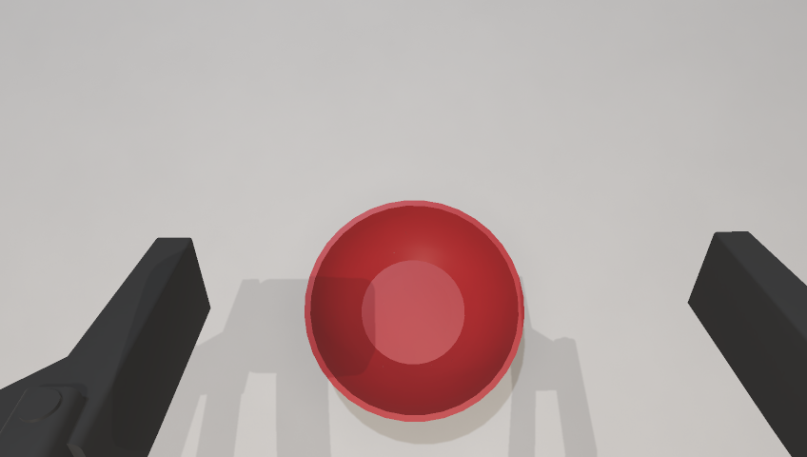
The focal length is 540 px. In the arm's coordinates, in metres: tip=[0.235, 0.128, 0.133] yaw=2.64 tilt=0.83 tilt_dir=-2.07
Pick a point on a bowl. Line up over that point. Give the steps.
Bowl: pixel (414, 310)
Where the gripper would land if lowered vertically: (419, 327)
Offset right in the image ≈ -0.003 m
Offset up in the image ≈ 0.010 m
Image right, in the arm's axes = (cos(yaw), sin(yaw)) = (cos(2.64), sin(2.64)) = (-0.877, 0.481)
Image up, in the arm's axes = (-sin(yaw), cos(yaw)) = (-0.481, -0.877)
Move = offset right × image right + offset up × image up = -0.003 × (-0.877, 0.481) + 0.010 × (-0.481, -0.877) = (-0.002, -0.010) m
Target = tip + move = (0.235, 0.128) + (-0.002, -0.010) = (0.233, 0.118) m
Length of the move = √((-0.002)² + (-0.010)²) = 0.010 m
Already lined up (within 0.02 m)? 0.010 < 0.02, so yes
